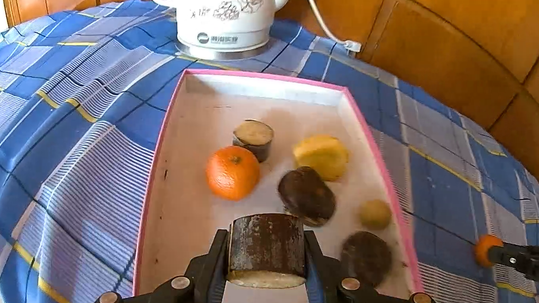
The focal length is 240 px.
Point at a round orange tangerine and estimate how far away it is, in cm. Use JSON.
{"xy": [231, 172], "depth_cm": 16.4}
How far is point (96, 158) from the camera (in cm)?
17.7
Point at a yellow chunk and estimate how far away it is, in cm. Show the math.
Position in the image: (322, 156)
Opposite edges: (298, 142), (347, 167)
Span in the image = sqrt((347 - 298)**2 + (167 - 142)**2) = 55 px
Actual span ~ 4.9 cm
Distance from the camera = focal length * actual span / span in the image = 240 * 4.9 / 55 = 21.4 cm
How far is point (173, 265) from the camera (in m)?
0.150
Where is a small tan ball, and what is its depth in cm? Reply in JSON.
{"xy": [375, 214], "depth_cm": 18.3}
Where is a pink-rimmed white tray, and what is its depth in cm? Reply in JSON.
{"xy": [362, 177], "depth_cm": 22.5}
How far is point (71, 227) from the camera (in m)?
0.141
